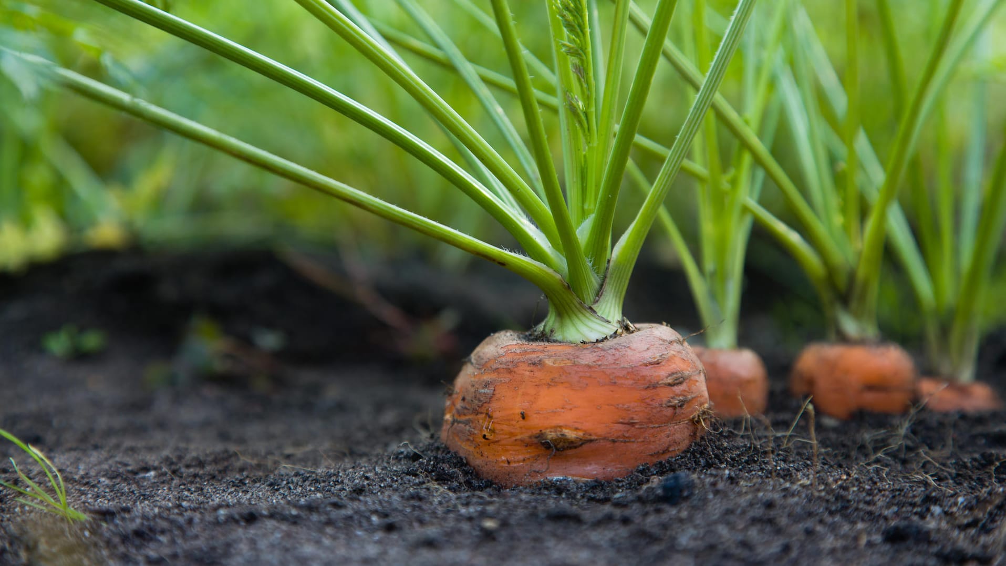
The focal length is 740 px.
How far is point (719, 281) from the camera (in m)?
0.198
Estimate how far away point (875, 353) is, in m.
0.193
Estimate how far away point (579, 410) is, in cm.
13.5
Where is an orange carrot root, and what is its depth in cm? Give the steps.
Position in the image: (576, 405)
Edge pixels: (445, 421), (704, 391)
Size in pixels = sqrt((704 - 445)^2 + (421 - 391)^2) = 261 px
Real size: about 4.8 cm
Distance from the camera = focal length * real size / size in pixels = 740 * 4.8 / 261 = 13.6 cm
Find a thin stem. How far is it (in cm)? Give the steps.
Position in the image: (298, 174)
Edge pixels: (4, 49), (568, 287)
Size in pixels = sqrt((568 - 4)^2 + (287 - 49)^2) = 612 px
Real size: about 9.9 cm
Distance from the camera = focal length * real size / size in pixels = 740 * 9.9 / 612 = 12.0 cm
